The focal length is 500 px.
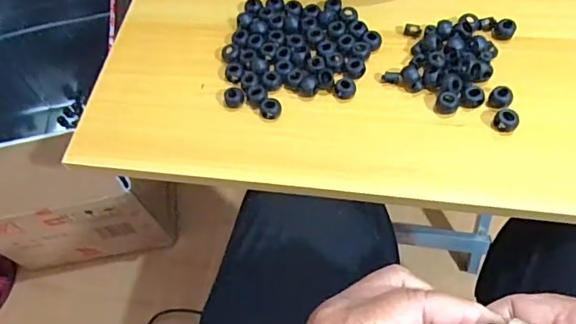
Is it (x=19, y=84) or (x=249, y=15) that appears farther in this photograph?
(x=19, y=84)

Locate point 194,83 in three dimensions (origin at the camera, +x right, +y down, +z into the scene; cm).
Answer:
(-8.5, -7.1, 45.4)

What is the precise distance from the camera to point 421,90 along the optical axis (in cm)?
41.3

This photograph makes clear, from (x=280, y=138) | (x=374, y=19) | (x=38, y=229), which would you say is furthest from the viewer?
(x=38, y=229)

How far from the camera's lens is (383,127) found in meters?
0.41

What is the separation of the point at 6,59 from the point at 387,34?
842 millimetres

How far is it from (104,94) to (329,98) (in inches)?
8.10

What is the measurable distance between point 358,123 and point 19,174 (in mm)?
499

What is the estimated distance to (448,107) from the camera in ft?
1.30

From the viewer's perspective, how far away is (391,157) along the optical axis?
1.312 feet

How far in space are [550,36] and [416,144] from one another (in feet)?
0.50

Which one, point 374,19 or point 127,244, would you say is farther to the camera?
point 127,244

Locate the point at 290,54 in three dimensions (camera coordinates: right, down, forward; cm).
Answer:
(0.3, -9.5, 44.0)

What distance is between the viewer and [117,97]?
0.45m

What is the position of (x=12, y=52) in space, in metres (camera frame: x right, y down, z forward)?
(-0.550, -0.218, 0.996)

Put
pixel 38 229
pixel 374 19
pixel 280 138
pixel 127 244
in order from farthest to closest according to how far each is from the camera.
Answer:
1. pixel 127 244
2. pixel 38 229
3. pixel 374 19
4. pixel 280 138

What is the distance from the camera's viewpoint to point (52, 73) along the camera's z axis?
1107 millimetres

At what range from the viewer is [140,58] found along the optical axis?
47.3 centimetres

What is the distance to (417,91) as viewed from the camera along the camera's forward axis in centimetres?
41.4

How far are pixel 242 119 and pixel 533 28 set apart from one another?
0.26m

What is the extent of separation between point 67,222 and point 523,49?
2.272 feet

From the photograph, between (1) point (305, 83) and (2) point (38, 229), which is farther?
(2) point (38, 229)

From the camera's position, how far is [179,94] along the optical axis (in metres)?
0.45
